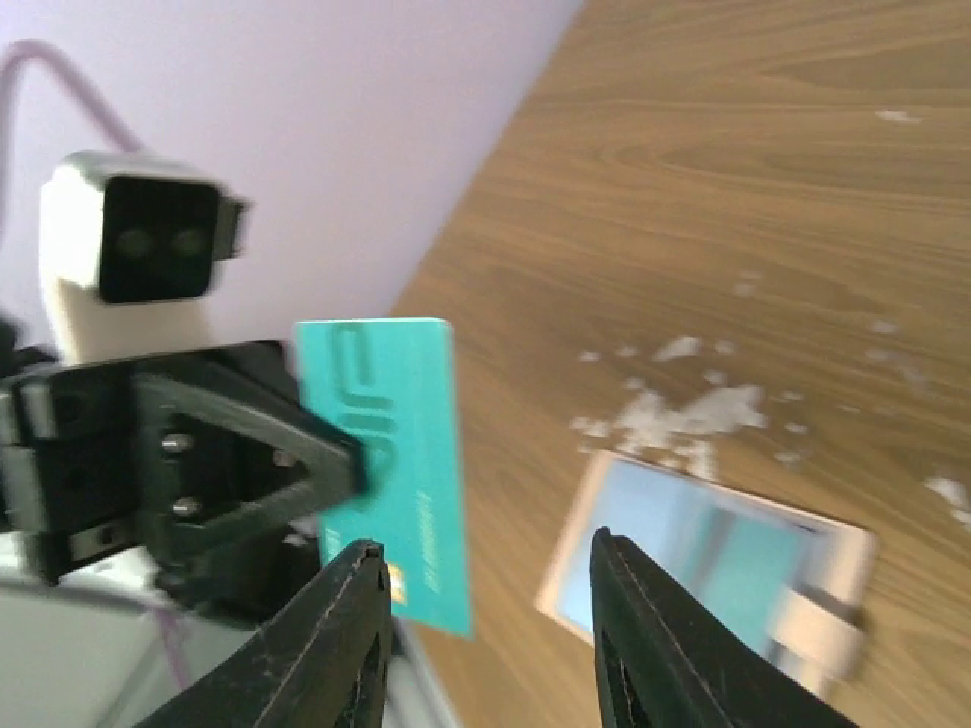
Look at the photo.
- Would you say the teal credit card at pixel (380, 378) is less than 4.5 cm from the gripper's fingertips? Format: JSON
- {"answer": false}
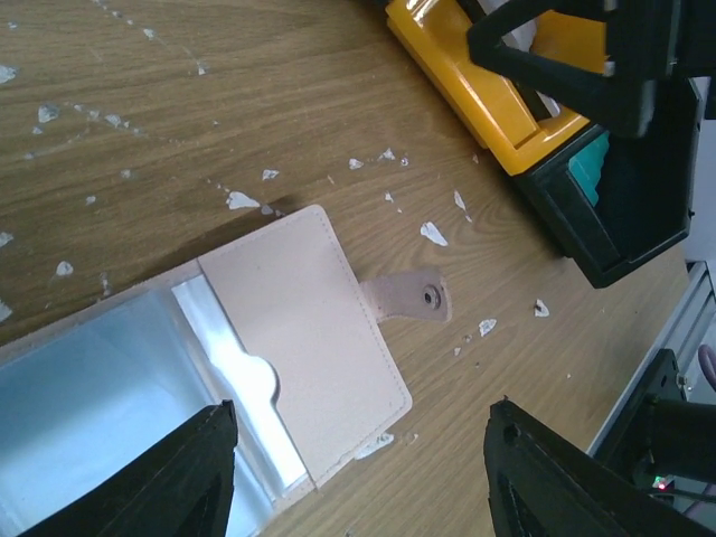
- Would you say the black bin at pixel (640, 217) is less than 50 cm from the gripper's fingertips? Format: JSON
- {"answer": true}
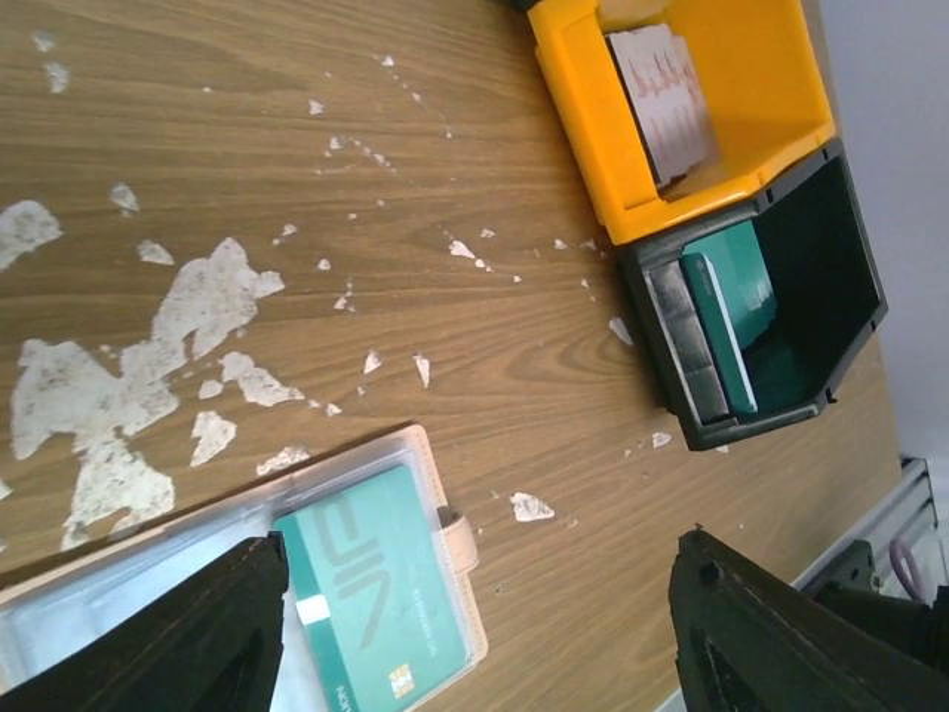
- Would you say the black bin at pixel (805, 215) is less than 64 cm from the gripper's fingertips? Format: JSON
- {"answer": true}
